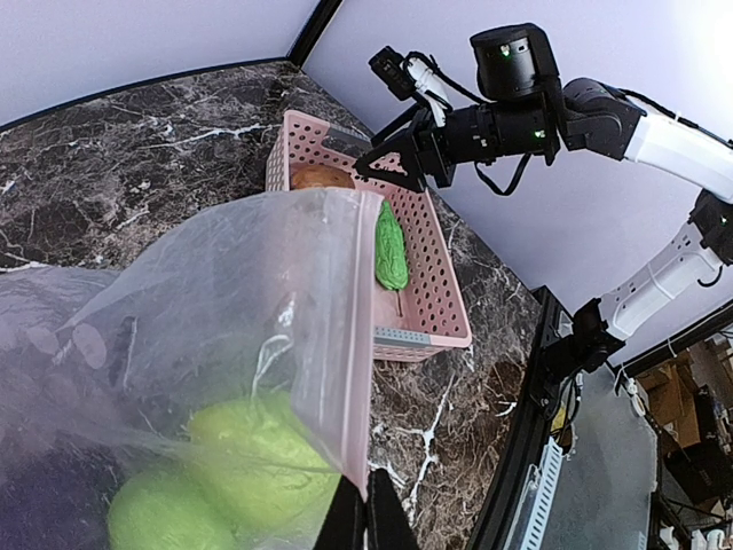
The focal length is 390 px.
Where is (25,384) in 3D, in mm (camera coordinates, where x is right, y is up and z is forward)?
(-243, -79, 209)

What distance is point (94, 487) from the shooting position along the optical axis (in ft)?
0.65

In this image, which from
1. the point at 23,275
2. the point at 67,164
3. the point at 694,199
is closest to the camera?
the point at 23,275

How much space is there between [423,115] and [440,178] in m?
0.07

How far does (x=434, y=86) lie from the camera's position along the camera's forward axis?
353 mm

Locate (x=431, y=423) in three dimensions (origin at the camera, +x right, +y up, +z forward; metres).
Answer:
(0.085, -0.166, 0.421)

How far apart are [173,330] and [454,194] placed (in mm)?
649

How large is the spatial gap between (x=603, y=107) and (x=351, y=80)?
0.58 meters

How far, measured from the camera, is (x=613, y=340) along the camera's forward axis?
1.593ft

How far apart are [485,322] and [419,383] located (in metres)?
0.19

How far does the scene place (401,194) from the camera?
1.817 feet

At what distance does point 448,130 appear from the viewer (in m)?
0.36

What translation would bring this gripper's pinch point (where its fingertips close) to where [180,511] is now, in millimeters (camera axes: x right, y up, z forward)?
(-89, -61, 63)

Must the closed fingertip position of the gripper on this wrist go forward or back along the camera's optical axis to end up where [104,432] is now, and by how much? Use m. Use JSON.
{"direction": "forward", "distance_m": 0.124}

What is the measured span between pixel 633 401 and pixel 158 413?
95.7cm

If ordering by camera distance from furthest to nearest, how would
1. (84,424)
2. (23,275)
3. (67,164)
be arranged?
(67,164)
(23,275)
(84,424)

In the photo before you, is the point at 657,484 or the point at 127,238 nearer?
the point at 127,238

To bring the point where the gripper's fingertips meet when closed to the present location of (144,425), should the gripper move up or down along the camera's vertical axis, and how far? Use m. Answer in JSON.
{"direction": "down", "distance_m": 0.043}

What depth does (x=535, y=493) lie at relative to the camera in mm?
439

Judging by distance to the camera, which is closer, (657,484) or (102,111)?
(102,111)

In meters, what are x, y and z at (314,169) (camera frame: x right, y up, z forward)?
(-0.056, 0.143, 0.507)

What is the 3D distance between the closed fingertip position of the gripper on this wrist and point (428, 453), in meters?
0.34

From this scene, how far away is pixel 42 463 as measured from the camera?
19.0 centimetres

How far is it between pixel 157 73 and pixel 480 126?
48.5cm

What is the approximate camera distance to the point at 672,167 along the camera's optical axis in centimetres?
29.4

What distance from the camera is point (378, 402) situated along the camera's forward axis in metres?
0.40

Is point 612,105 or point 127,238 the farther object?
point 127,238
